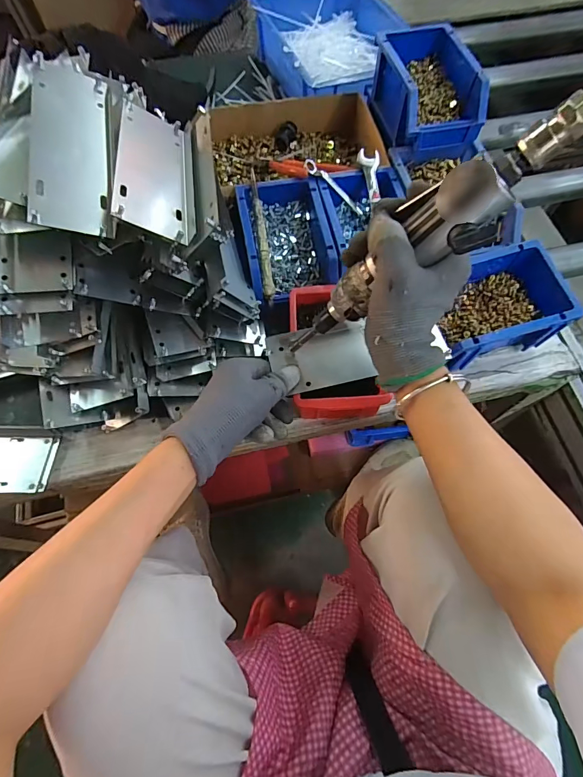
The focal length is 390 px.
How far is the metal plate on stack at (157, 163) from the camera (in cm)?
35.7
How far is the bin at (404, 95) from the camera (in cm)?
50.4
